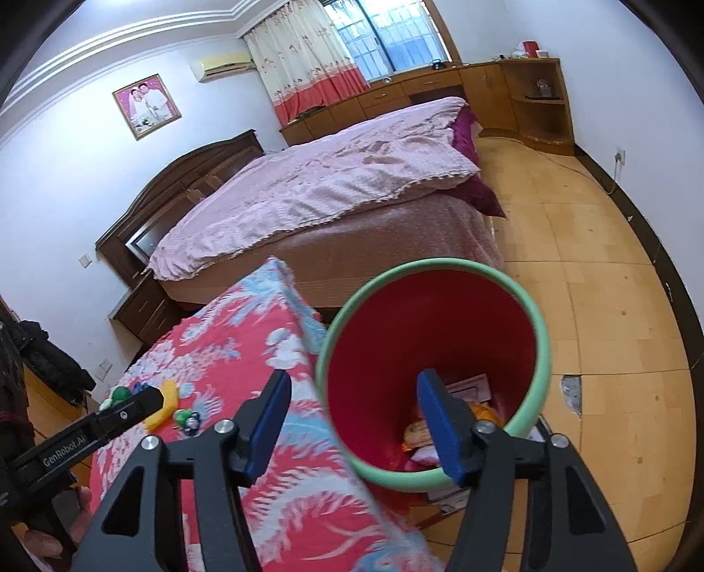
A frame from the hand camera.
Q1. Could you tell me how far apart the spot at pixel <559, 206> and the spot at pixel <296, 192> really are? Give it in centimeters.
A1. Approximately 130.2 cm.

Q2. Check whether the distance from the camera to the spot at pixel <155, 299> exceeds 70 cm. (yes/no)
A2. Yes.

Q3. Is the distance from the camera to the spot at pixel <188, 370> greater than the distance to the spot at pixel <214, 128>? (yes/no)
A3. No.

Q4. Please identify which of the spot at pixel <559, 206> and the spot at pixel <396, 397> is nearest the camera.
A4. The spot at pixel <396, 397>.

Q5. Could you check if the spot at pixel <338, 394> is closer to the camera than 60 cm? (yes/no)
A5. Yes.

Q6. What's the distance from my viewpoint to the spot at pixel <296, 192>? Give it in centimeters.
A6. Approximately 89.6 cm.

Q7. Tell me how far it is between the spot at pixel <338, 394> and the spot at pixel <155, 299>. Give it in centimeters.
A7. Approximately 181.3 cm.

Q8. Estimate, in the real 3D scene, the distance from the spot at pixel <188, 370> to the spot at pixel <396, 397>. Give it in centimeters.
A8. Approximately 32.5 cm.

